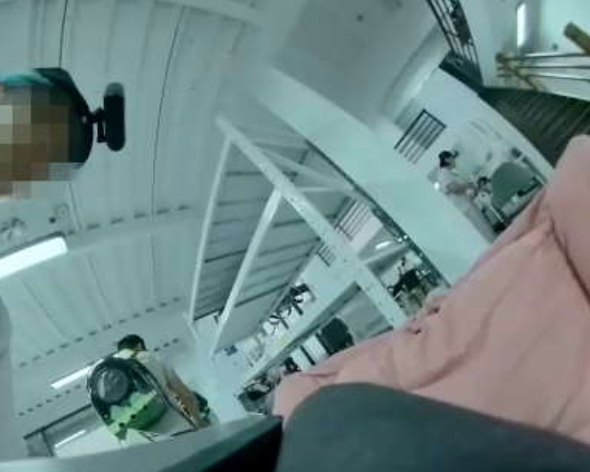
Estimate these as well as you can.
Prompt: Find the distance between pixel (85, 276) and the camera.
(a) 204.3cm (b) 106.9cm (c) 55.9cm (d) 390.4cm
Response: (a) 204.3cm

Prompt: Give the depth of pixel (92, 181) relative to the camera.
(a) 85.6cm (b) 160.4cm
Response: (b) 160.4cm

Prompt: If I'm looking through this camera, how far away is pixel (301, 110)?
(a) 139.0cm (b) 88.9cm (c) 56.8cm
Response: (a) 139.0cm

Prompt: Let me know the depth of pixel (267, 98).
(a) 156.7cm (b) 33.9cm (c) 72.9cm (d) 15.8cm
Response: (a) 156.7cm

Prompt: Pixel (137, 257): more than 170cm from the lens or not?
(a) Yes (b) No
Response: (a) Yes

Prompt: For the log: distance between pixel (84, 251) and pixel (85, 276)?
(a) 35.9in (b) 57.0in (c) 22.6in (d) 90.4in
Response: (c) 22.6in

